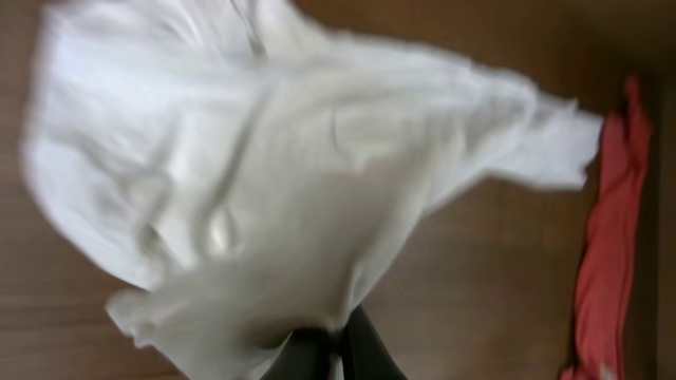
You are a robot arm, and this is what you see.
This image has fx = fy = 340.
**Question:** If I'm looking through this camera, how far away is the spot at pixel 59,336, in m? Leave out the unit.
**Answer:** 0.204

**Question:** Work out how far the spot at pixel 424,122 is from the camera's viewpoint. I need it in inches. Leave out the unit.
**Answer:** 14.9

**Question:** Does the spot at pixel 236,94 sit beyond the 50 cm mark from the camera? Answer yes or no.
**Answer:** no

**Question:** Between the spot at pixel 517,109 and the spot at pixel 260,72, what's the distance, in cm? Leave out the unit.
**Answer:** 35.1

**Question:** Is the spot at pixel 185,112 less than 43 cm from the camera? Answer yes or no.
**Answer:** yes

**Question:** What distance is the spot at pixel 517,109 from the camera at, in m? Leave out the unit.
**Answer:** 0.456

